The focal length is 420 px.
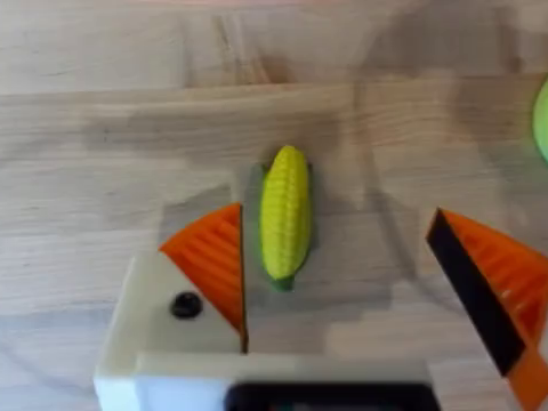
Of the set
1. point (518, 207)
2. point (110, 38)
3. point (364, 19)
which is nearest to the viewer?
point (110, 38)

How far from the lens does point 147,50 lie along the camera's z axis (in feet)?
0.863

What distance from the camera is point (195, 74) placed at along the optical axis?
270mm

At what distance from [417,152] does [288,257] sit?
0.122 metres

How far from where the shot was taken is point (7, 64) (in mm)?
247

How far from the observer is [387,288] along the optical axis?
1.008 feet

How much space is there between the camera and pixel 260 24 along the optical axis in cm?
27.5

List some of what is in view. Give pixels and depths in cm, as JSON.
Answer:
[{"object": "corn", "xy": [284, 214], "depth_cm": 25.8}]

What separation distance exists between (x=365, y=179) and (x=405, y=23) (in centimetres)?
10.9

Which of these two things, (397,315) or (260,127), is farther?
(397,315)

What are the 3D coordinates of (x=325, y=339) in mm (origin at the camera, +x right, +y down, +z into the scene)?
(37, 96, 302)

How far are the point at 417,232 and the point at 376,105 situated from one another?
0.310 ft

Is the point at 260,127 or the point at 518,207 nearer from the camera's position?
the point at 260,127

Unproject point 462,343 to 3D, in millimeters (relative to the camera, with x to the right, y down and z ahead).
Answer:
(140, 102, 322)

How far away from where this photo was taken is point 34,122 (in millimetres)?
253

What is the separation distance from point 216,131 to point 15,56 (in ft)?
0.439

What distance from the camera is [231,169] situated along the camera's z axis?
0.279m

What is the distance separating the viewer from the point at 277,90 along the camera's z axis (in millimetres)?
281
